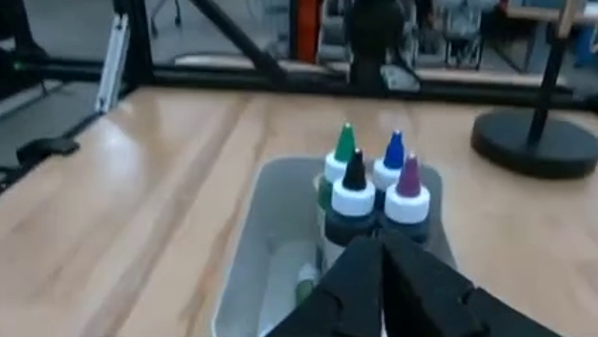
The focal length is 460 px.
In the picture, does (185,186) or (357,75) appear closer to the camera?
(185,186)

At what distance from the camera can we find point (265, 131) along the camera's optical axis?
0.60 m

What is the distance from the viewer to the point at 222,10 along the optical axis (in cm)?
68.4

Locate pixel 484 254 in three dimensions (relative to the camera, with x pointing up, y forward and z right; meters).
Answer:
(-0.074, 0.382, 0.159)

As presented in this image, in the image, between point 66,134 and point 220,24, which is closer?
point 66,134

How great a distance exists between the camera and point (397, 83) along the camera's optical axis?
71.7 cm

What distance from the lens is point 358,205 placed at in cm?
28.2

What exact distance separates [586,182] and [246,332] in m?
0.42

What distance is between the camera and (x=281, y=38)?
2.78 m

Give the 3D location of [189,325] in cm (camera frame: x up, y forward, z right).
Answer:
(-10.7, 31.8, -7.4)

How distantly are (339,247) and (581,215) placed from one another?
29.0 cm

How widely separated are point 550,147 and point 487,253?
0.21m

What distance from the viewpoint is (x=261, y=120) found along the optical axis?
2.069 feet

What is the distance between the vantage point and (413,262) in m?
0.08

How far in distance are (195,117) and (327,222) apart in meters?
0.39

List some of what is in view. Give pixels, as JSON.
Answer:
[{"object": "tray", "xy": [251, 282]}]

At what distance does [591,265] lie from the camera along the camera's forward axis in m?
0.37

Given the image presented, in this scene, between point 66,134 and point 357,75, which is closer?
point 66,134
